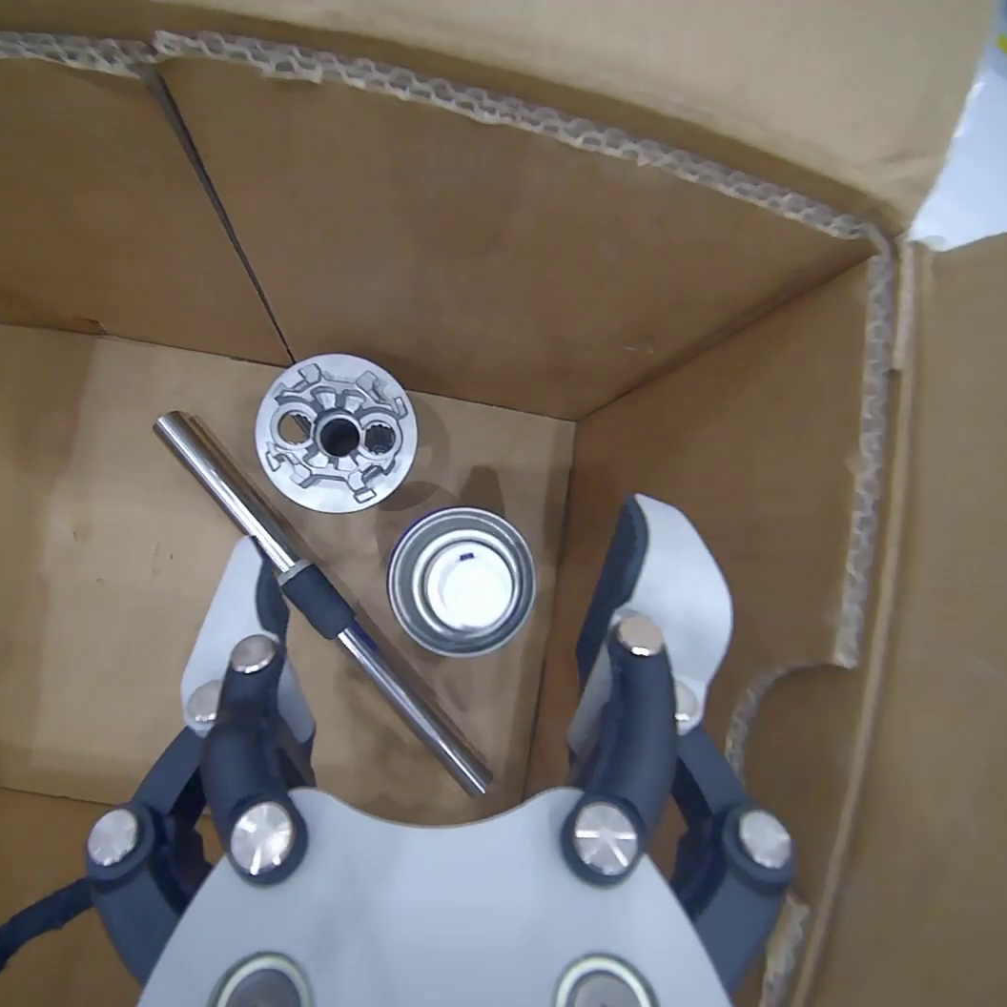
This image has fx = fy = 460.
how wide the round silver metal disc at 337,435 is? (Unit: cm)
Looks like 5.9 cm.
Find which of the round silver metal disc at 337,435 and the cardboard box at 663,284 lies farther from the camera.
The round silver metal disc is farther.
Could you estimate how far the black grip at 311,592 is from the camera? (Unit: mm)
Its depth is about 205 mm.
